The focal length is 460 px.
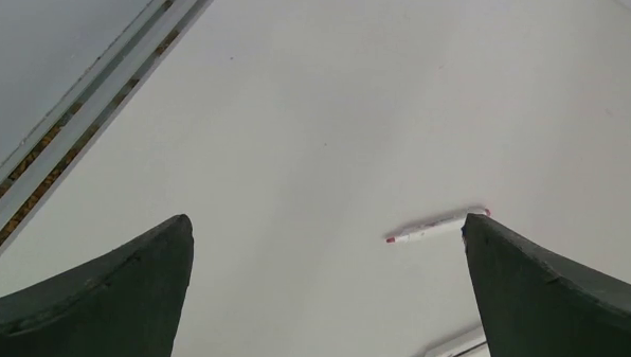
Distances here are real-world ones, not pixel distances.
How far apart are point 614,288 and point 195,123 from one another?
0.373 meters

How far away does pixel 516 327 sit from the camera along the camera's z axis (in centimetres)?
10.6

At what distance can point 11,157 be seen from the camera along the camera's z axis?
1.285 ft

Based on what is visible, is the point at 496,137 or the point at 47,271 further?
the point at 496,137

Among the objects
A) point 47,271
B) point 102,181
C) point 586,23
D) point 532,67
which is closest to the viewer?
point 47,271

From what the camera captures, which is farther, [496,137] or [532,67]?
[532,67]

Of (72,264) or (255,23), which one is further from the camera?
(255,23)

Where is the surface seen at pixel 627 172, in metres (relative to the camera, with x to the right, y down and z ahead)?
(0.355, -0.007, 0.498)

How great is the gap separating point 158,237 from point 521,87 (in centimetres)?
48.3

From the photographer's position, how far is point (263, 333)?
374 mm

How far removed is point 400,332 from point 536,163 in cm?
23.5

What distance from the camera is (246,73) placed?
435mm

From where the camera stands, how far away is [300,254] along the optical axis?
0.398 m

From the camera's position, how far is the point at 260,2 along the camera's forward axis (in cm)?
46.1

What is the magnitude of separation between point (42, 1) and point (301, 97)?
218 mm

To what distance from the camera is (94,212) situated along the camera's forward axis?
1.225ft

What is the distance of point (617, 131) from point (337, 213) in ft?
1.174

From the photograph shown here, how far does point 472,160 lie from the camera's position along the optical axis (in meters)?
0.461

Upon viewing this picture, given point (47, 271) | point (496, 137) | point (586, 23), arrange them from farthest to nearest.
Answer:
point (586, 23) → point (496, 137) → point (47, 271)

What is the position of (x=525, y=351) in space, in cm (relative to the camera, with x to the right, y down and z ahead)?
(4.7, 3.9, 10.1)

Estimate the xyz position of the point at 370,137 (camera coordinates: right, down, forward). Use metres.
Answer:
(0.054, -0.041, 0.444)

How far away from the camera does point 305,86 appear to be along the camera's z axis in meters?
0.445

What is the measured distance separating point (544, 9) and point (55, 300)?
0.613 m
